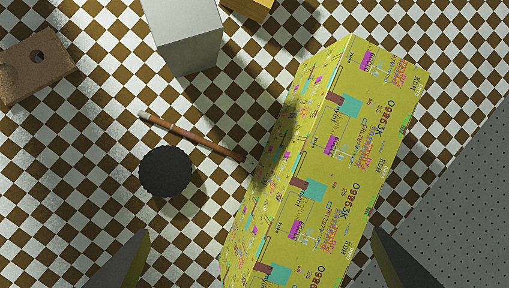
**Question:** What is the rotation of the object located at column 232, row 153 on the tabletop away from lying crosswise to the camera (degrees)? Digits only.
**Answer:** 25

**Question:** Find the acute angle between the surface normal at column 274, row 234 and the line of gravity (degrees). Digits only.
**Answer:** 0

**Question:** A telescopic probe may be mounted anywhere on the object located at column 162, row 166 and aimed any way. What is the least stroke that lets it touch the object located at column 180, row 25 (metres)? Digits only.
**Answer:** 0.077

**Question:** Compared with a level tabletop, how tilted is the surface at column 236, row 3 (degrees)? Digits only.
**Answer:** 90

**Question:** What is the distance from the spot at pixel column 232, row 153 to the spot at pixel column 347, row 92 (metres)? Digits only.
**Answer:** 0.170

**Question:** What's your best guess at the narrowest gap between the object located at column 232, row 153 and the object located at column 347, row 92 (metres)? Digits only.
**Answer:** 0.005

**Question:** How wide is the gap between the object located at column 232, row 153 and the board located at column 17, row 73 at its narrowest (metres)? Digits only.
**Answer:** 0.078

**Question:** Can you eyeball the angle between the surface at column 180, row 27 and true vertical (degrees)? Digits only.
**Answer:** 90

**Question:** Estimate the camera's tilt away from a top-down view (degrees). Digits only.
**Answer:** 9

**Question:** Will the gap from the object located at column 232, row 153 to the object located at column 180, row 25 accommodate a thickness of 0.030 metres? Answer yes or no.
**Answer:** yes

